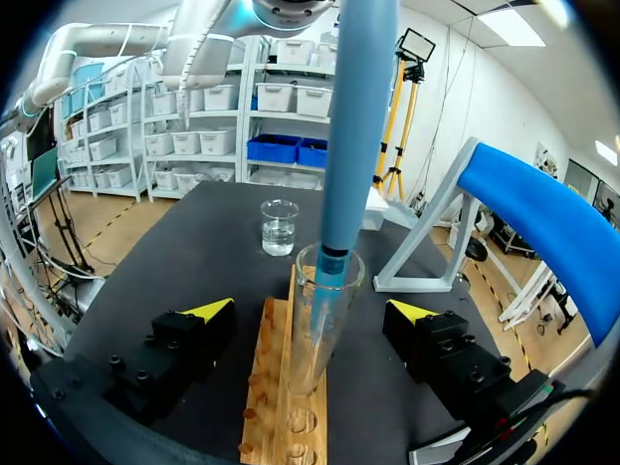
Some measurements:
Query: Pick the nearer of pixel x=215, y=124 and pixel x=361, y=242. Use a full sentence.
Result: Comparing pixel x=215, y=124 and pixel x=361, y=242, the smaller distance from the camera belongs to pixel x=361, y=242.
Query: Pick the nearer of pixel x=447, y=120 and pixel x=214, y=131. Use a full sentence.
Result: Comparing pixel x=447, y=120 and pixel x=214, y=131, the smaller distance from the camera belongs to pixel x=214, y=131.
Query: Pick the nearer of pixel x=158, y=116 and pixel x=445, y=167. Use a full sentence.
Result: Comparing pixel x=158, y=116 and pixel x=445, y=167, the smaller distance from the camera belongs to pixel x=158, y=116.
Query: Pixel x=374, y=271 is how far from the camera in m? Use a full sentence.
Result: The range from the camera to pixel x=374, y=271 is 0.37 m.
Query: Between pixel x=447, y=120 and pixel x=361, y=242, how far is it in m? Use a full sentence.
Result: The distance separating pixel x=361, y=242 and pixel x=447, y=120 is roughly 2.45 m.
